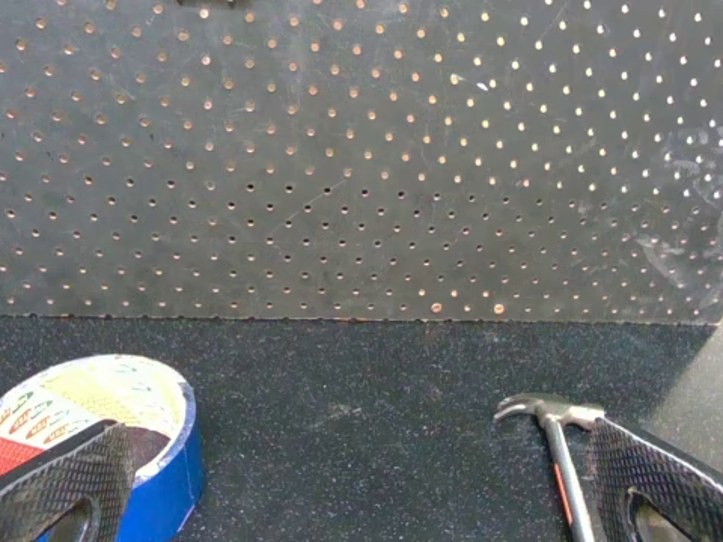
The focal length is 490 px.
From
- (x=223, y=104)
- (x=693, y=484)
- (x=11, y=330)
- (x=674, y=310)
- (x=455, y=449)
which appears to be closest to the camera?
(x=693, y=484)

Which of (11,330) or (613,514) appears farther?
(11,330)

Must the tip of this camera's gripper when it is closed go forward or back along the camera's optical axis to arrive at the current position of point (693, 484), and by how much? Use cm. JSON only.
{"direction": "back", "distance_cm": 2.9}

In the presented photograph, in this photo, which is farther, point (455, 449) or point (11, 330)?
point (11, 330)

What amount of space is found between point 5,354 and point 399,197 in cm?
27.9

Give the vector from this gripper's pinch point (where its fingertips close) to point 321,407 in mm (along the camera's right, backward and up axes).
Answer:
(-24, -201, -52)

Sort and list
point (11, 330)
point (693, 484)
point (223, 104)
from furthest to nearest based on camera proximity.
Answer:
point (11, 330), point (223, 104), point (693, 484)

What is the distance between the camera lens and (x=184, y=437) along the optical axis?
21.4 cm

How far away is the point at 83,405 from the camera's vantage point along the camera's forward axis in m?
0.251

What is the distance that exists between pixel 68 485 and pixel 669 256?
1.379 ft

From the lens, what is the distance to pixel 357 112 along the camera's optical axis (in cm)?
31.3

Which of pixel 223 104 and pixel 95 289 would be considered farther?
pixel 95 289

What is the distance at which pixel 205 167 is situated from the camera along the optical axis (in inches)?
12.54

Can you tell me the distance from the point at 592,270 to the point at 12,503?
0.389 m

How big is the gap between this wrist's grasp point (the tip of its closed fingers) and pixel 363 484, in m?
0.176

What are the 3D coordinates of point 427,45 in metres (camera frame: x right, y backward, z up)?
(0.040, -0.301, 0.137)

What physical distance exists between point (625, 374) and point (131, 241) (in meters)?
0.360

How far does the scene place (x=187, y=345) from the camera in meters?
0.338

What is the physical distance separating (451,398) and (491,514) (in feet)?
0.264

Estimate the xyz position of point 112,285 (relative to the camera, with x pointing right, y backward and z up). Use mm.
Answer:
(-176, -347, -10)

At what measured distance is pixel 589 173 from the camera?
0.345 metres

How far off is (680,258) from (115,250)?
42.0cm

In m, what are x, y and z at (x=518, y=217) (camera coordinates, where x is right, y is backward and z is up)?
(0.113, -0.355, 0.038)

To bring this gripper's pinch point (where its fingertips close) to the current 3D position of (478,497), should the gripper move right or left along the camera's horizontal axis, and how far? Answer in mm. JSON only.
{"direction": "right", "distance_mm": 61}

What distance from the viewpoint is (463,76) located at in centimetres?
30.9

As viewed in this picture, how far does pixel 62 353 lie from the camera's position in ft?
1.057

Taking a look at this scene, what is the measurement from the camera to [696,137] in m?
0.338
